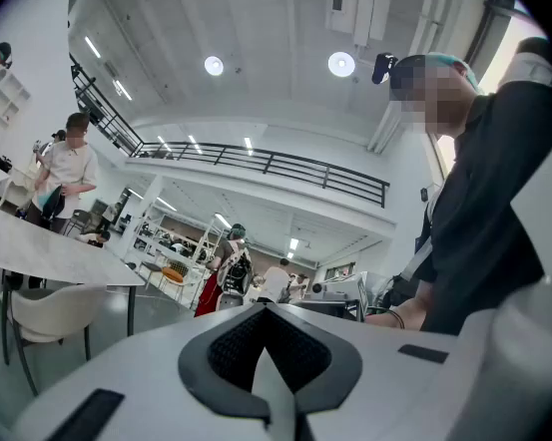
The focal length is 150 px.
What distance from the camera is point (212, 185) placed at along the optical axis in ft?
9.599

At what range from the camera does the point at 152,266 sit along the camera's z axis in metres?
2.122

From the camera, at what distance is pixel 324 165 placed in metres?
3.277

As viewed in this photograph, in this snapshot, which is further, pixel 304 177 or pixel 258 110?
pixel 258 110

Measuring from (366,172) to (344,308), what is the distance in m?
3.932

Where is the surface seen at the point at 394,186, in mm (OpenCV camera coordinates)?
(2559, -760, 2816)

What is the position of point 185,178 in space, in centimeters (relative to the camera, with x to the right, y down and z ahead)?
(-205.2, -99.8, 304.5)

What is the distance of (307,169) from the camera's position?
10.924 ft

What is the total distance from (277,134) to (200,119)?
116.43 inches

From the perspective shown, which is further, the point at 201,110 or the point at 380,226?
the point at 201,110

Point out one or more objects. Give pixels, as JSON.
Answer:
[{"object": "table", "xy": [33, 247]}]

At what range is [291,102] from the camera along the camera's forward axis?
388.9 centimetres

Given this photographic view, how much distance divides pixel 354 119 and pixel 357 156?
4.036ft

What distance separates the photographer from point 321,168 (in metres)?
3.312

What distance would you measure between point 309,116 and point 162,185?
447.2 centimetres

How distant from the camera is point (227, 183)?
2917 mm

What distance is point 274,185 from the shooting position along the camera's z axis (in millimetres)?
2763

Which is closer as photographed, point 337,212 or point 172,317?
point 172,317
